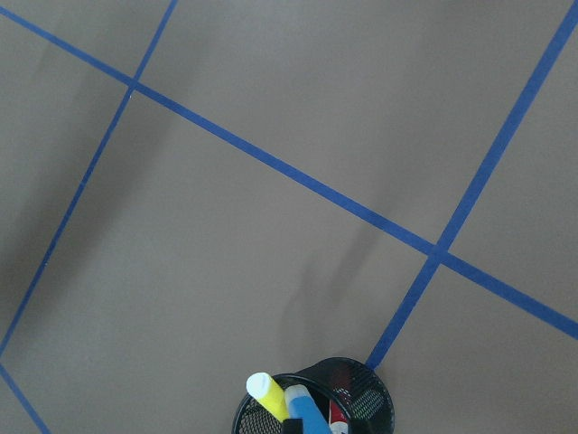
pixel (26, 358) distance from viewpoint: 52 centimetres
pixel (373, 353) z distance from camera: 33 centimetres
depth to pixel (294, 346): 36 centimetres
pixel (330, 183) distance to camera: 37 centimetres
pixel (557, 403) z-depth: 28 centimetres
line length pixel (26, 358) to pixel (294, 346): 37 centimetres
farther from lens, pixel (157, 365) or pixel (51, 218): pixel (51, 218)
